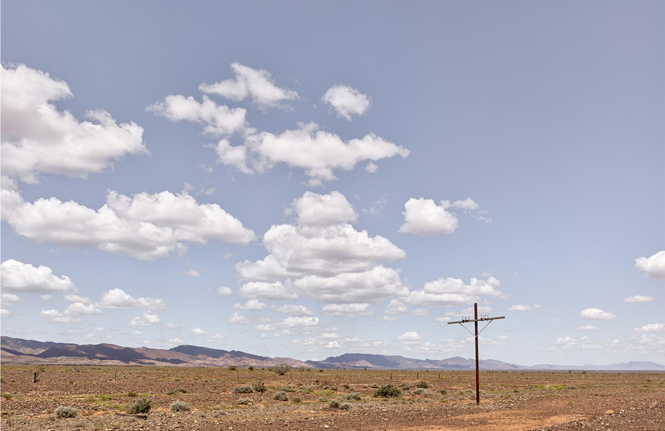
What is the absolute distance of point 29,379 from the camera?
5500 cm

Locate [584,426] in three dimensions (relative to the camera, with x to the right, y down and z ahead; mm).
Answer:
(12834, 10761, 21812)

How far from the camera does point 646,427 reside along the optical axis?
21.9m

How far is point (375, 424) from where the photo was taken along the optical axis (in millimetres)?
22719

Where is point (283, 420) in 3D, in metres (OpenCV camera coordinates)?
(-2.71, 11.46, 23.89)

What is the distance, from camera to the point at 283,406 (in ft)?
105

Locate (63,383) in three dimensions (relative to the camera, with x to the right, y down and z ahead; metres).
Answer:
(-31.15, 19.47, 49.53)

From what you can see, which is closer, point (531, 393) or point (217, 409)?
point (217, 409)

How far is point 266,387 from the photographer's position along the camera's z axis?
47344 millimetres

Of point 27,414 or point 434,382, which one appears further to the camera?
point 434,382

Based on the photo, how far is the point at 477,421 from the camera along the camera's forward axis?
24.4 m

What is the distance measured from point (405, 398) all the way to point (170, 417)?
20.5 meters

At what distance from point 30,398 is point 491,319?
3676 cm

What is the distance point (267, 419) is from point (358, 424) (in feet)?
17.9

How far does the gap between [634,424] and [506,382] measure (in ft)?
169

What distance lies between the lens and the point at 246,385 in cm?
4472

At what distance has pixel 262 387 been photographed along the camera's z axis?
43.9 metres

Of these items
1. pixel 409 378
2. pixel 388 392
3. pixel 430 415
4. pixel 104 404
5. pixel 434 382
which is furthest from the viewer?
pixel 409 378

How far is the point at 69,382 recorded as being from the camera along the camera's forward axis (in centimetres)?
5191

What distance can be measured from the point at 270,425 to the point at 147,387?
30020mm

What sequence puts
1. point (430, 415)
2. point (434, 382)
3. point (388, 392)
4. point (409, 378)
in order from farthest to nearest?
point (409, 378)
point (434, 382)
point (388, 392)
point (430, 415)

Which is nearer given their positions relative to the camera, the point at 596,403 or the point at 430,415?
the point at 430,415

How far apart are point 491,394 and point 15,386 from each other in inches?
1915
